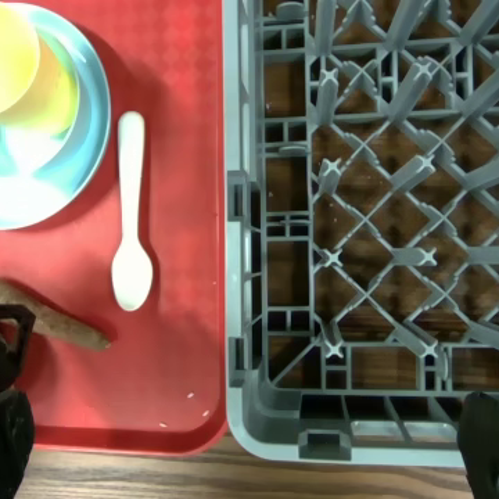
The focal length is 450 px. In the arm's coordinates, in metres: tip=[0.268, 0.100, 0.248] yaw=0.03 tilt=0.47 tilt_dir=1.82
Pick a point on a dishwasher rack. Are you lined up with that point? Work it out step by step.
Dishwasher rack: at (431, 208)
Going straight down, the gripper lands at: (283, 302)
Error right in the image ≈ 0.111 m
Error up in the image ≈ 0.073 m
Image right, in the arm's axes = (cos(yaw), sin(yaw)) = (cos(0.03), sin(0.03)) = (1.000, 0.030)
Image up, in the arm's axes = (-sin(yaw), cos(yaw)) = (-0.030, 1.000)
Move = error right × image right + error up × image up = 0.111 × (1.000, 0.030) + 0.073 × (-0.030, 1.000) = (0.109, 0.076) m
Goal = tip + move = (0.268, 0.100) + (0.109, 0.076) = (0.377, 0.176) m
Distance to move = √(0.109² + 0.076²) = 0.133 m
Lined up (within 0.02 m)? 0.133 ≥ 0.02, so no
